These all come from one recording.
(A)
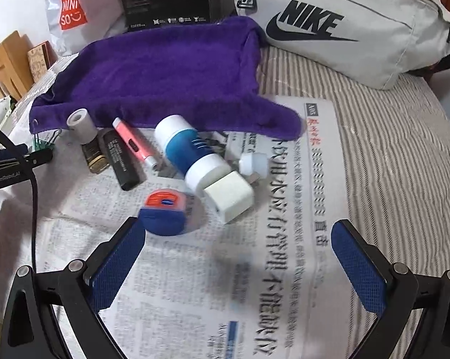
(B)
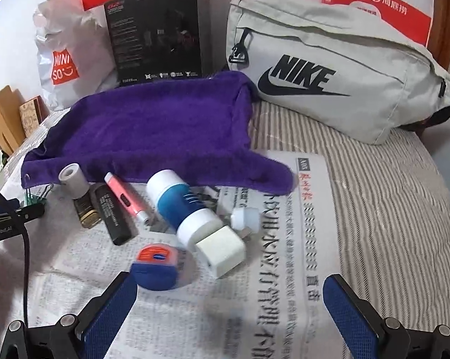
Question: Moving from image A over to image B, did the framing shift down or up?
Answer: up

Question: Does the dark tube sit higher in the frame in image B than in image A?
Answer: no

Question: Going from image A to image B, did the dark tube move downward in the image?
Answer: yes

